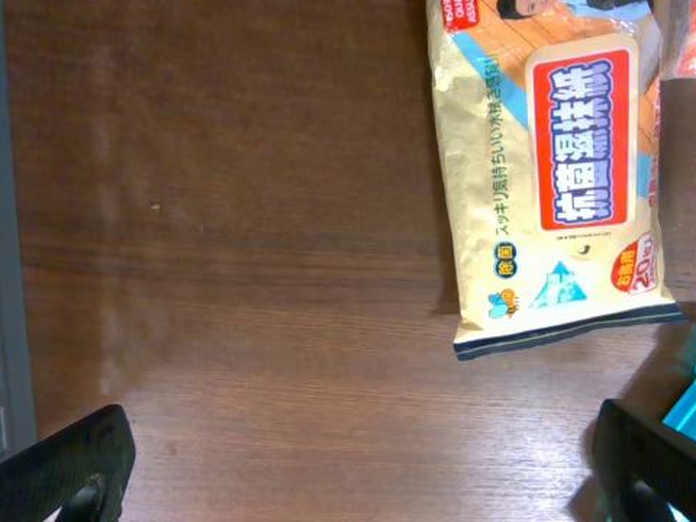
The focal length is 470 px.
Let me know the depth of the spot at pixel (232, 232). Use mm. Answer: 278mm.
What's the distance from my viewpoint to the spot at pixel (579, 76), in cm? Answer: 22.5cm.
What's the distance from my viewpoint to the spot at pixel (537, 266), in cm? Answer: 25.3cm.
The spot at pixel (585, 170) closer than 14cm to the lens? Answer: No.
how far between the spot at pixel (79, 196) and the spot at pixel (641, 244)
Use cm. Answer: 31.1cm.
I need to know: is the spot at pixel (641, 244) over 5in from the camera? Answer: Yes.
